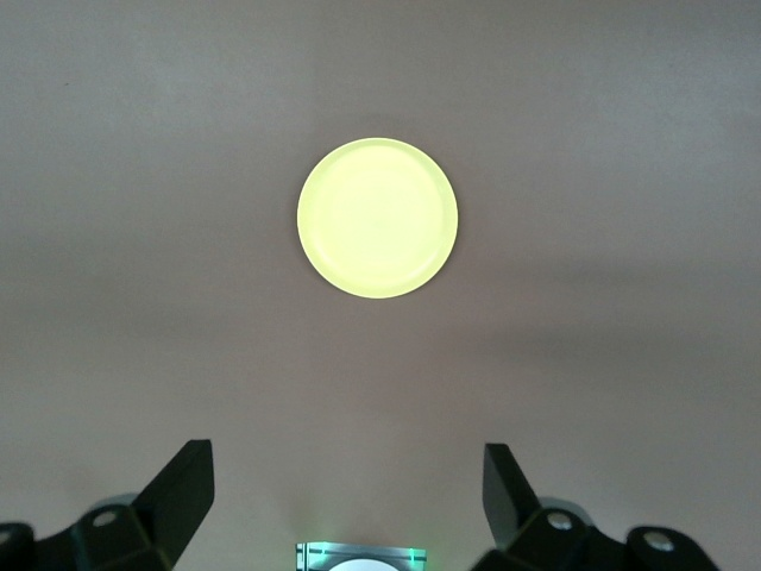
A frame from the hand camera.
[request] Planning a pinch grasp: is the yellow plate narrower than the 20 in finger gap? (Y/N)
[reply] Y
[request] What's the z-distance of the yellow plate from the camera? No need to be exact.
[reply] approx. 21 in
